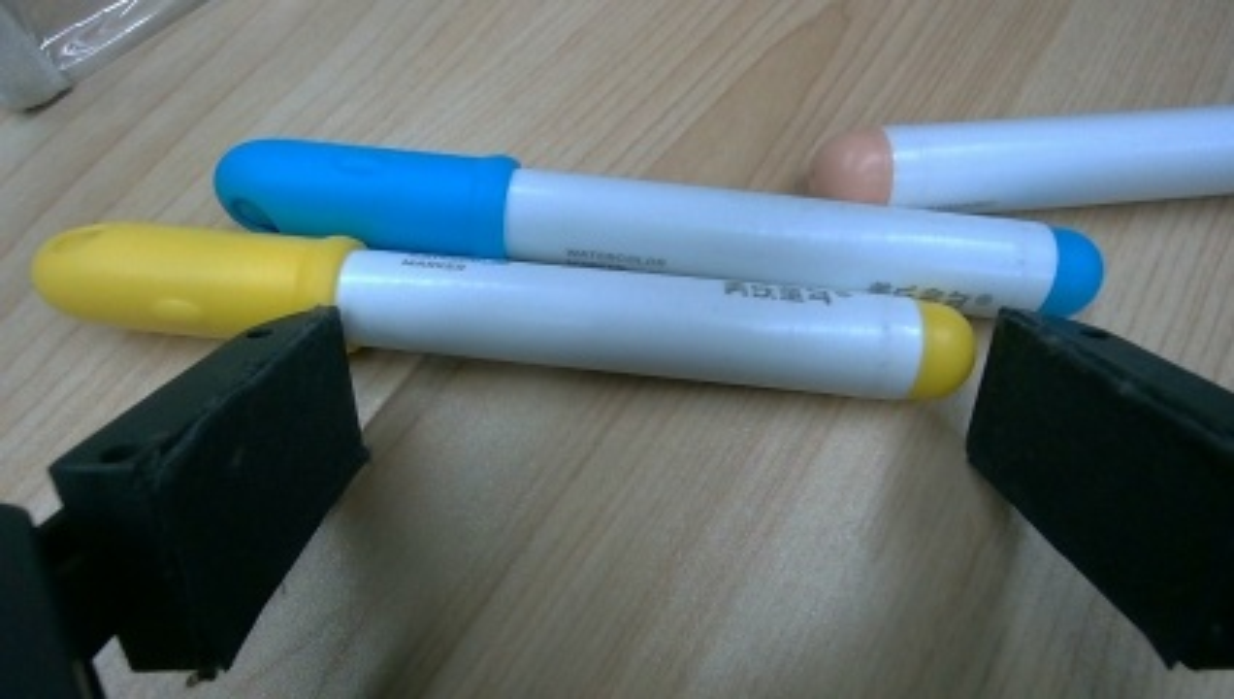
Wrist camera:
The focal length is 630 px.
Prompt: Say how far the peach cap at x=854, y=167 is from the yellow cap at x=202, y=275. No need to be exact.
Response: 10 cm

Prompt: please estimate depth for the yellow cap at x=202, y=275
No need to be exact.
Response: 9 cm

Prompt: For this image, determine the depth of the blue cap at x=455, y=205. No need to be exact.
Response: 9 cm

